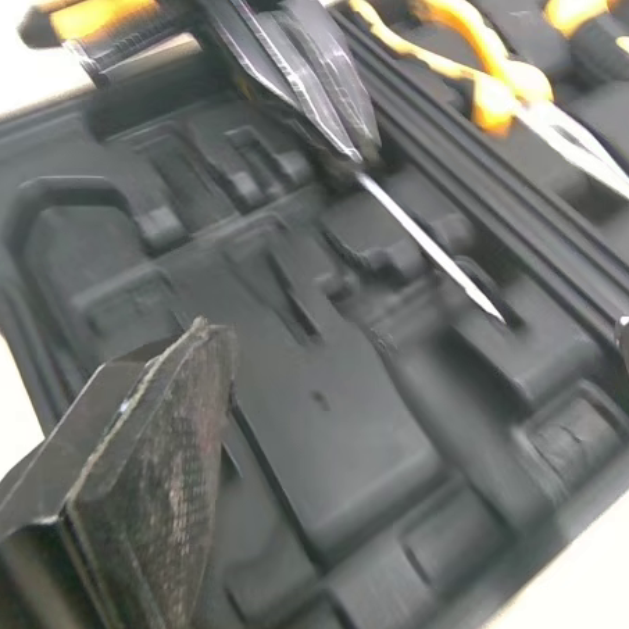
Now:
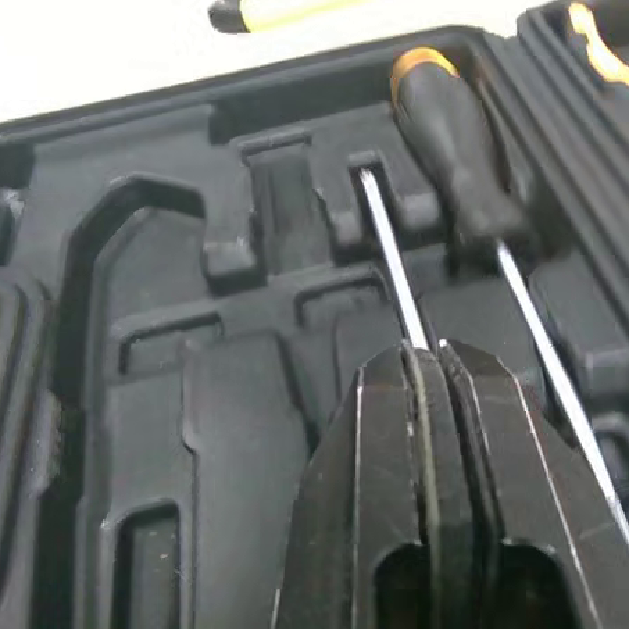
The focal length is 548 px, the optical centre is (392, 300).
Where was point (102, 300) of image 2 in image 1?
[50, 285]
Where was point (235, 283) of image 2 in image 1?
[169, 244]
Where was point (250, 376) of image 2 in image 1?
[216, 294]
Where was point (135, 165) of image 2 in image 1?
[35, 172]
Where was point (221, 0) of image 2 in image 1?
[29, 21]
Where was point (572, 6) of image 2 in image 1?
[352, 1]
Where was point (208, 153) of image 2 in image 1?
[101, 150]
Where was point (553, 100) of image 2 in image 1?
[363, 69]
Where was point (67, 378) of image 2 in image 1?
[57, 341]
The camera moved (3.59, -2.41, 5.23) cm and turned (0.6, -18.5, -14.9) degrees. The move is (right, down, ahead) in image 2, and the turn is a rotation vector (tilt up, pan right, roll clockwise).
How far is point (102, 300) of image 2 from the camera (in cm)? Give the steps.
In image 1: (50, 285)
Lens distortion: small
With the camera's turn undone = (50, 285) rotated by (-0.6, 18.5, 14.9) degrees = (271, 237)
Shift in x = 271 - 102 = 169 px
Pixels from centre = 271 - 392 = -121 px
Depth = (focal length × move right - pixels from centre × move ahead) / shift = (548 × 3.59 - (-121) × 5.23) / 169 = (1967.32 - (-632.83)) / 169 = 2600.15 / 169 = 15.4 cm
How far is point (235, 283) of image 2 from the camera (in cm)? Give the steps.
In image 1: (169, 244)
Lens distortion: small
With the camera's turn undone = (169, 244) rotated by (-0.6, 18.5, 14.9) degrees = (375, 224)
Shift in x = 375 - 235 = 140 px
Pixels from centre = 375 - 392 = -17 px
Depth = (focal length × move right - pixels from centre × move ahead) / shift = (548 × 3.59 - (-17) × 5.23) / 140 = (1967.32 - (-88.91)) / 140 = 2056.23 / 140 = 14.7 cm
